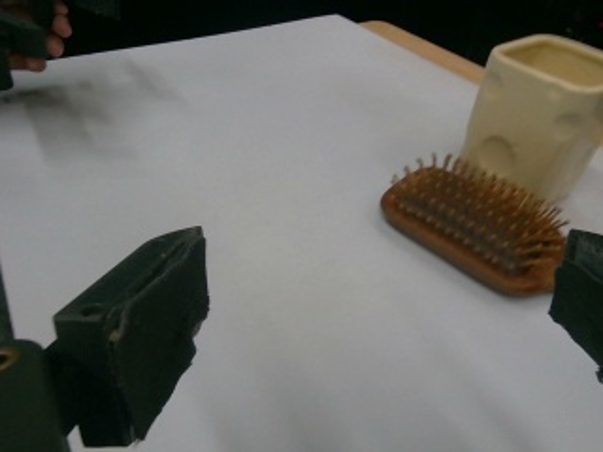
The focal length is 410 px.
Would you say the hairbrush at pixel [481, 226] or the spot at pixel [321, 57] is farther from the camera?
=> the spot at pixel [321, 57]
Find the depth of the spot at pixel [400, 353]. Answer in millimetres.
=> 229 millimetres
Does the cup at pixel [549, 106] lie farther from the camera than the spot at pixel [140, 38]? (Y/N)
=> N
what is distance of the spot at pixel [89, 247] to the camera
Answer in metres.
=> 0.291 metres
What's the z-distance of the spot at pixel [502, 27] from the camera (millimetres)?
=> 1388 millimetres
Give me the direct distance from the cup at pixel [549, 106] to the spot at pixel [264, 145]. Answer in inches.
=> 9.2 inches
